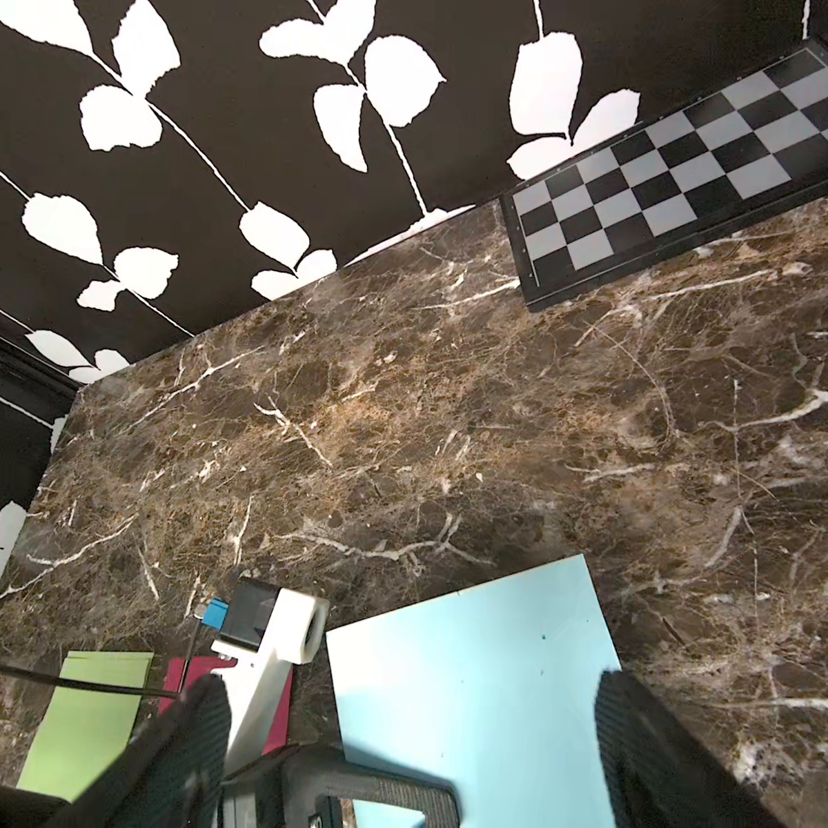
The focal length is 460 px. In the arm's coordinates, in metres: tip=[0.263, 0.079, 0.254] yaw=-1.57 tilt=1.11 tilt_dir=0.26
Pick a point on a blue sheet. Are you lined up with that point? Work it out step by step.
Blue sheet: at (470, 674)
Spot straight below the gripper: (561, 725)
Error right in the image ≈ -0.042 m
Error up in the image ≈ 0.021 m
Image right, in the arm's axes = (cos(yaw), sin(yaw)) = (cos(-1.57), sin(-1.57)) = (0.001, -1.000)
Image up, in the arm's axes = (-sin(yaw), cos(yaw)) = (1.000, 0.001)
Move = error right × image right + error up × image up = -0.042 × (0.001, -1.000) + 0.021 × (1.000, 0.001) = (0.021, 0.042) m
Target = tip + move = (0.263, 0.079) + (0.021, 0.042) = (0.284, 0.121) m
Distance to move = √(0.021² + 0.042²) = 0.047 m
Lined up (within 0.02 m)? 0.047 ≥ 0.02, so no
